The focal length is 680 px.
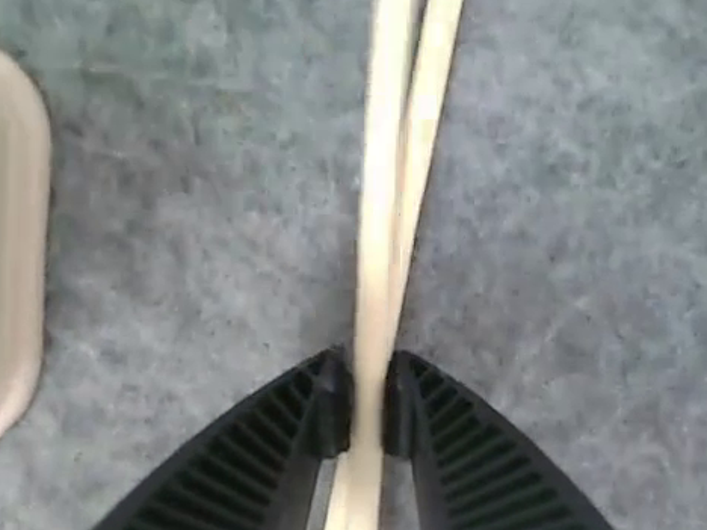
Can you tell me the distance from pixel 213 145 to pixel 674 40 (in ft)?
0.314

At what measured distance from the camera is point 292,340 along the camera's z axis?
142mm

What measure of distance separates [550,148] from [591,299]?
3.2 cm

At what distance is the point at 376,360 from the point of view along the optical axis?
0.434 feet

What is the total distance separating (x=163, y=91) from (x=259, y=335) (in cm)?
5.3

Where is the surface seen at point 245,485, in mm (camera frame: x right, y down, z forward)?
(-15, 31, 97)

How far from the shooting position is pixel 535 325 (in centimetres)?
14.0

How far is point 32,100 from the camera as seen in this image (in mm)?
140

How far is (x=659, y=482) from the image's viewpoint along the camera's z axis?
140 mm

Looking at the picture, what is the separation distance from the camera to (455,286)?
140 millimetres

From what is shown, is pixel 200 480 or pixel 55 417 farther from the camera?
pixel 55 417

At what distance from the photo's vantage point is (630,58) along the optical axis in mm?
137

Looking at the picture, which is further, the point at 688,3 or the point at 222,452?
the point at 688,3

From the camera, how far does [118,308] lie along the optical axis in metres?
0.143

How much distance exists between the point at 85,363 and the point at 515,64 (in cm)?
10.7

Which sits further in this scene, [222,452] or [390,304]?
[390,304]

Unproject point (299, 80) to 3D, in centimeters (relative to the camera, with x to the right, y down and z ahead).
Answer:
(-1.1, -3.8, 14.0)

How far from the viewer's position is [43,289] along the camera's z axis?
5.66 inches

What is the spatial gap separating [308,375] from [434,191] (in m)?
0.046

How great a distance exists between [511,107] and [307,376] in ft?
0.222

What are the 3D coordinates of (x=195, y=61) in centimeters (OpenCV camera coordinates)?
(-3.2, -4.1, 14.1)
